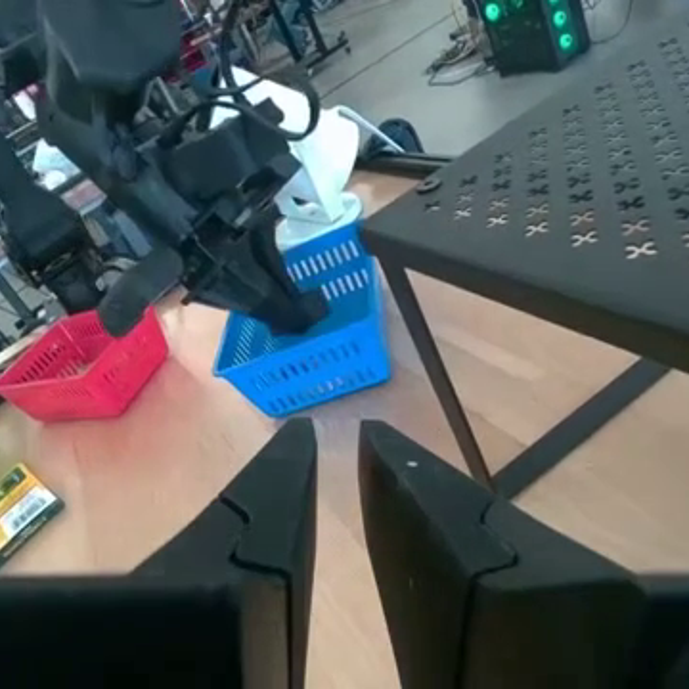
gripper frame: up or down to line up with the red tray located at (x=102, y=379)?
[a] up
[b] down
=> b
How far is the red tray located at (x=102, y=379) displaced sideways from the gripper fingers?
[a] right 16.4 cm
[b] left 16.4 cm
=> b
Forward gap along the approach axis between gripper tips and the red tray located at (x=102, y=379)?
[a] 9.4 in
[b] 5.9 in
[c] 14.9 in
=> c
